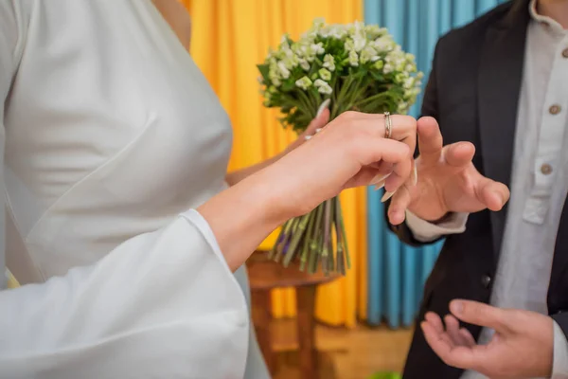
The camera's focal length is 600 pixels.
Question: For a 10in opening, is the bouquet on stool at (x=344, y=89) narrow enough? Yes or no?
Answer: Yes

Question: Length of the bouquet on stool at (x=344, y=89) in inches? Roughly is fine.
Answer: 12in

Question: how far is the white shirt cuff at (x=435, y=228) from the bouquet on stool at (x=344, y=89) in real life
Report lengths in inches. Roughly is fine.
Answer: 8in

